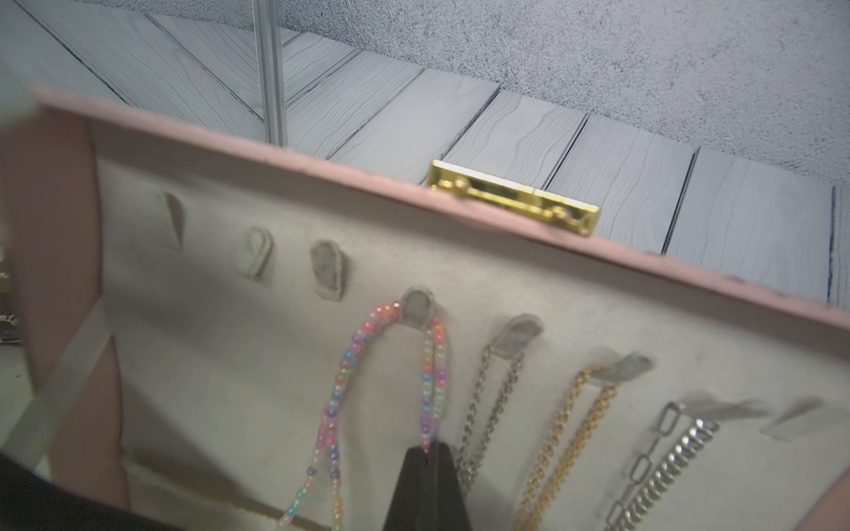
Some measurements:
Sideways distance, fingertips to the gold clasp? 0.025 m to the right
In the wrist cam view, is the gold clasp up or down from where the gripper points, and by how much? 0.074 m up
